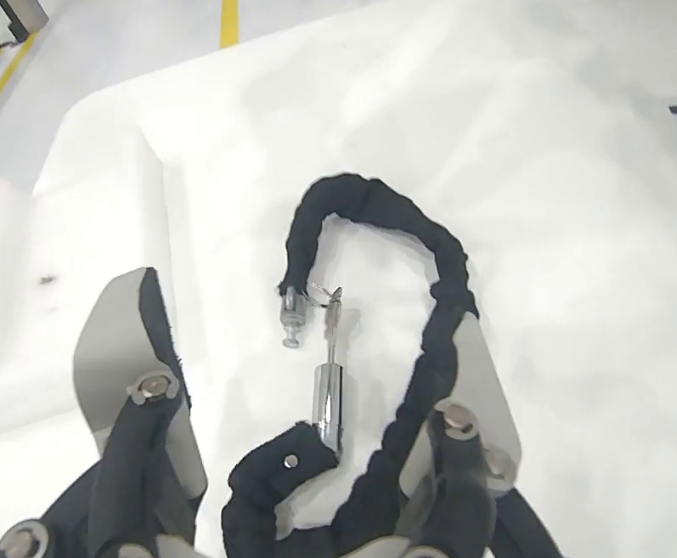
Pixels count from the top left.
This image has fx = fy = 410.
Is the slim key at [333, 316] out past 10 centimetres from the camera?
yes
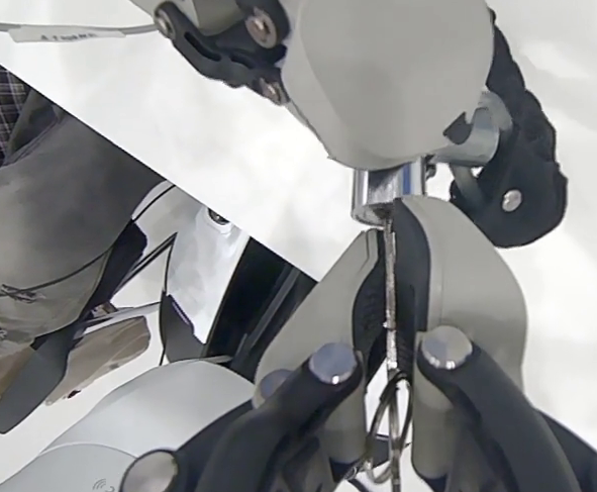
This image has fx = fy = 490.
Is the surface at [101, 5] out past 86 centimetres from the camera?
no
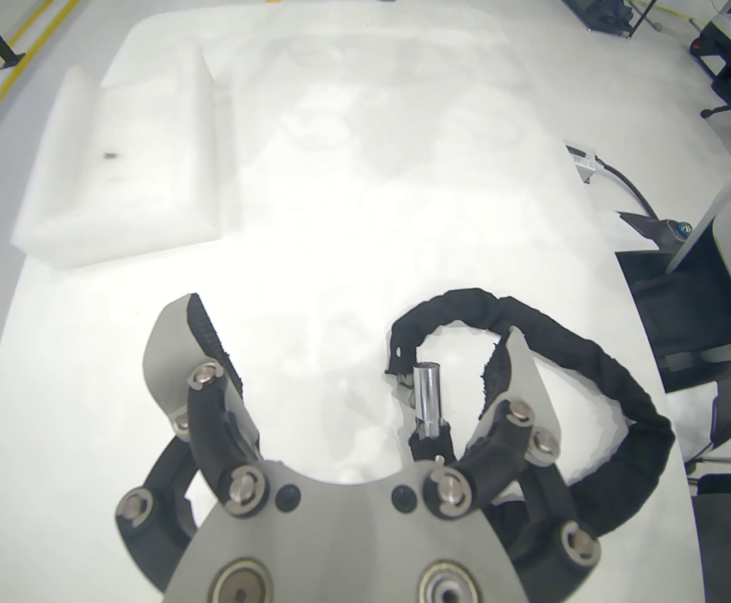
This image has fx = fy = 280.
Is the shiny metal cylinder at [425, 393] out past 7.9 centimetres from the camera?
yes
